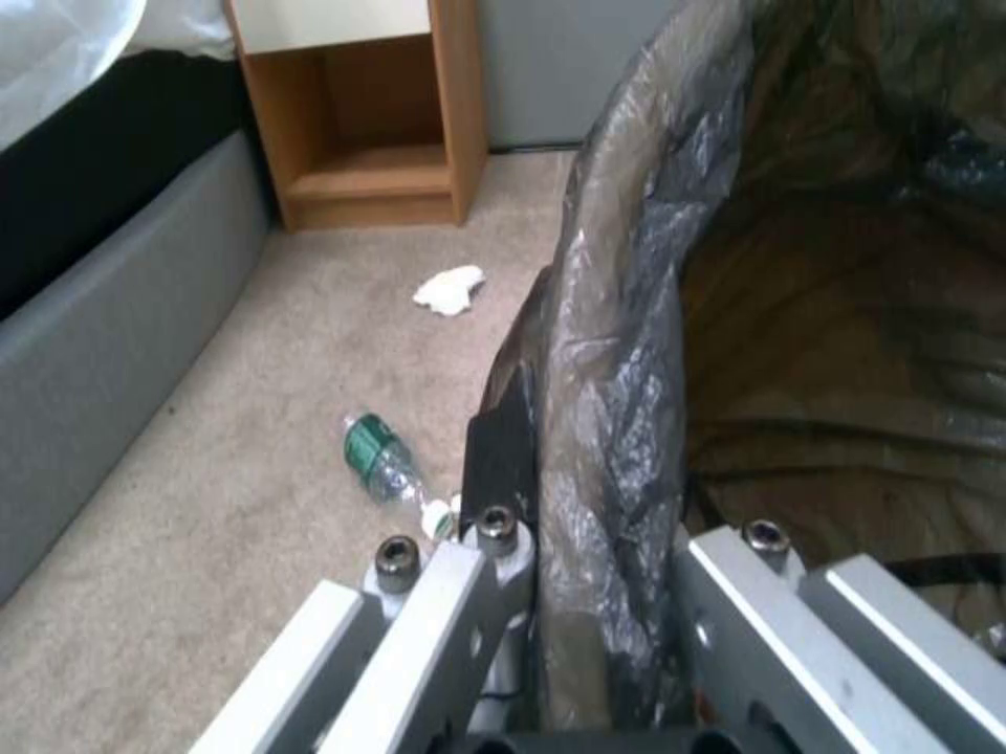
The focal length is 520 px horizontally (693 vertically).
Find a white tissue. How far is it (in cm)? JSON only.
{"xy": [451, 290], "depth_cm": 88.0}
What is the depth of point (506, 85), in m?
1.23
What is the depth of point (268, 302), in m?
0.92
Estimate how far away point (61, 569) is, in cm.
57.4
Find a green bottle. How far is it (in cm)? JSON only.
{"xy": [372, 455], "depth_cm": 58.7}
